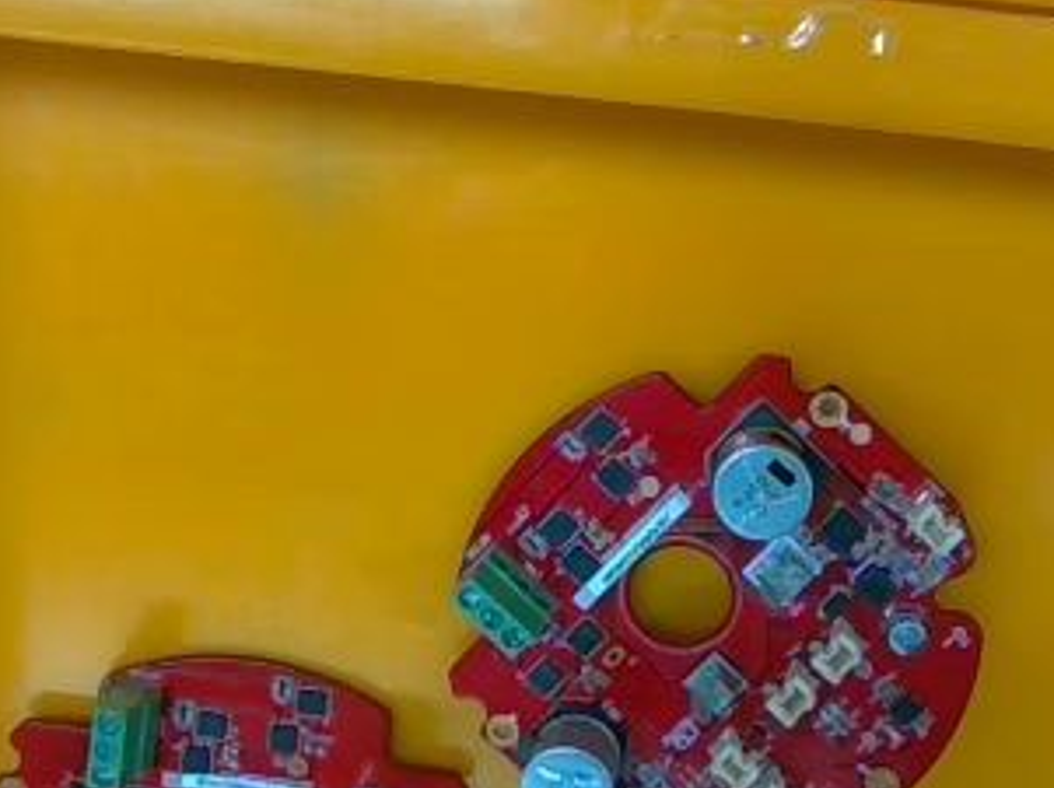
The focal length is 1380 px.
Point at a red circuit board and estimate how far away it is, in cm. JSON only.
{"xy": [873, 541], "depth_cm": 23.7}
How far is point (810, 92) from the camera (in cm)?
16.3
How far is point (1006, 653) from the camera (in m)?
0.255
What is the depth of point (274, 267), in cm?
23.5
